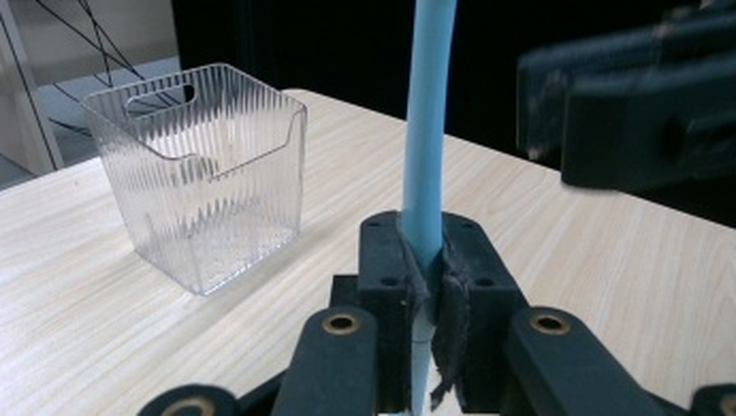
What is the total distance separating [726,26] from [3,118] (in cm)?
182.5

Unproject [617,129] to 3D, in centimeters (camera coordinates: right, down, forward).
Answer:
(5.2, -1.6, 9.5)

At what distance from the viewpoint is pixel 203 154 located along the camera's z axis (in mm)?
361

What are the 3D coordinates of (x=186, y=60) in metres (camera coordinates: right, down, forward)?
(-0.493, -0.401, 1.279)

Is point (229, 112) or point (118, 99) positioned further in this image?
point (229, 112)

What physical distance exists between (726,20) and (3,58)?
1.557m

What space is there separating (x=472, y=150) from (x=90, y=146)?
1626 millimetres

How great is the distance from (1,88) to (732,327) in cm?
159.4

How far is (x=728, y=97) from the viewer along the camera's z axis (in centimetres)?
9.7

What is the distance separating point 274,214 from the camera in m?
0.325

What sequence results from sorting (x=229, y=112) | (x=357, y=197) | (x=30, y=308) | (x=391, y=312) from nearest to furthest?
(x=391, y=312) → (x=30, y=308) → (x=229, y=112) → (x=357, y=197)

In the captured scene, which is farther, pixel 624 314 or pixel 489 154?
pixel 489 154

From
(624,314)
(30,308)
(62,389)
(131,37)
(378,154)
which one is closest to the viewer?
(62,389)

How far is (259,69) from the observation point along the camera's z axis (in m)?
1.159

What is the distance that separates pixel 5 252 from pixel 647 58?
0.390m

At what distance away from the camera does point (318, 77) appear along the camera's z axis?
3.594ft

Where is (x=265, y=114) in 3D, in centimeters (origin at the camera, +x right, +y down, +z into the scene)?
(-7.4, -6.8, 33.8)

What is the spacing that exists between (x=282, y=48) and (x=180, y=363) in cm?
99.8

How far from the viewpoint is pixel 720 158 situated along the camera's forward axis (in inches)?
3.99

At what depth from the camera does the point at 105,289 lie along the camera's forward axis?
30.3 cm

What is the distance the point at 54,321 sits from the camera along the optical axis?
0.913 ft

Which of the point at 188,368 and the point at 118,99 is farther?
the point at 118,99

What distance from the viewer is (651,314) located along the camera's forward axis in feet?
1.045
